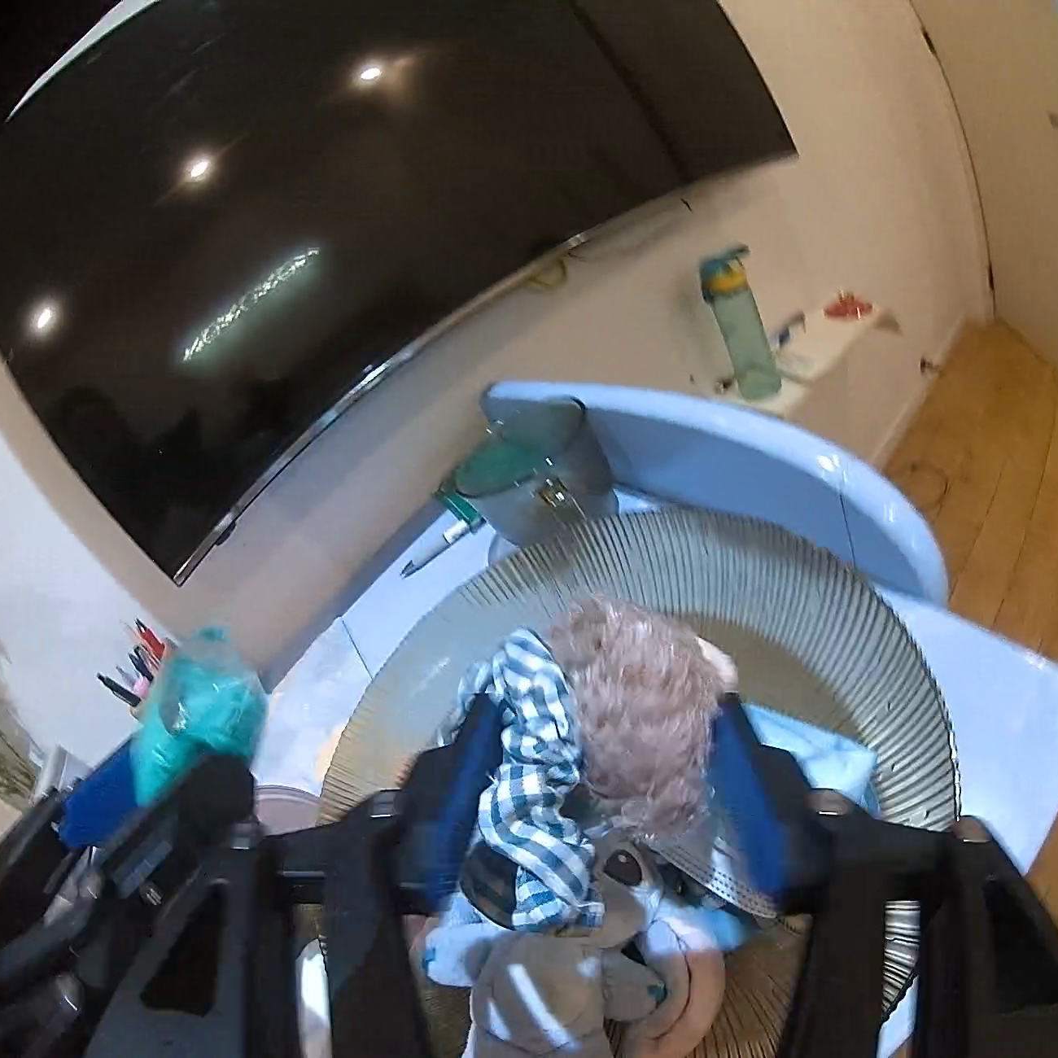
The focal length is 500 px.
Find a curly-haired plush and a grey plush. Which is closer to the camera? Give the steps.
Curly-haired plush: at (644, 700), depth ~ 9.7 cm
Grey plush: at (590, 943), depth ~ 14.6 cm
Comparison: 9.7 < 14.6
Closer to the camera: curly-haired plush
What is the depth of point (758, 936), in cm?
14.6
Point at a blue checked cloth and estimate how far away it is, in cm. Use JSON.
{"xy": [538, 757], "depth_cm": 9.6}
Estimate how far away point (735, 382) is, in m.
0.763
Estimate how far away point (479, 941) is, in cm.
14.4
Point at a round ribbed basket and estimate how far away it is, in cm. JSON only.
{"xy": [758, 554], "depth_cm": 21.4}
